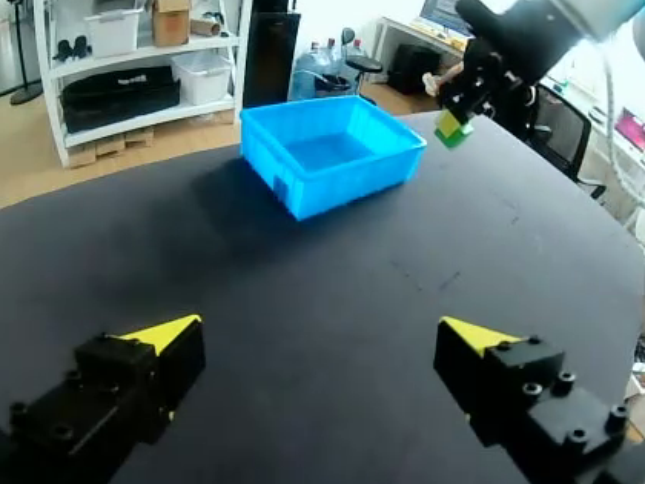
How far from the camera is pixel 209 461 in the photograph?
0.196 metres

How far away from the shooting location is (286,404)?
24.2cm

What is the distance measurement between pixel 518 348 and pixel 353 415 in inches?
8.17

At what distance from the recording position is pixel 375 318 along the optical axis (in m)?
0.314

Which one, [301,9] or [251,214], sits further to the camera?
[301,9]

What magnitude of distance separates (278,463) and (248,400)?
0.194ft

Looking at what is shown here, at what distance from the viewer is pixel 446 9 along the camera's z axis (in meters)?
2.327

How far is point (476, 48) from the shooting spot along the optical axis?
23.2 cm

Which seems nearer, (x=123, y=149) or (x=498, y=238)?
(x=498, y=238)

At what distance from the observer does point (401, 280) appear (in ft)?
1.161

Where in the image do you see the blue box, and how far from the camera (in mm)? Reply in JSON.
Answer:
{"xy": [327, 151], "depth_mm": 497}

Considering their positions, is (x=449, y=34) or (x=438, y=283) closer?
(x=438, y=283)

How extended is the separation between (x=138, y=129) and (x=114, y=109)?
0.649 ft

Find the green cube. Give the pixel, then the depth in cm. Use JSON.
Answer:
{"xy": [453, 129], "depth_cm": 28.4}

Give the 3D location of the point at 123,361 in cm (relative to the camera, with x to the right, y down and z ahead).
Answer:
(-4.8, 3.1, 6.5)

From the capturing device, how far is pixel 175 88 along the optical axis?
1.541 metres

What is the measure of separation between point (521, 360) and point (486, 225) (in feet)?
1.445

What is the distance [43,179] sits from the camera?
122.1cm

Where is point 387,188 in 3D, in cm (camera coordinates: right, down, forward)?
(9.6, -7.8, 46.6)
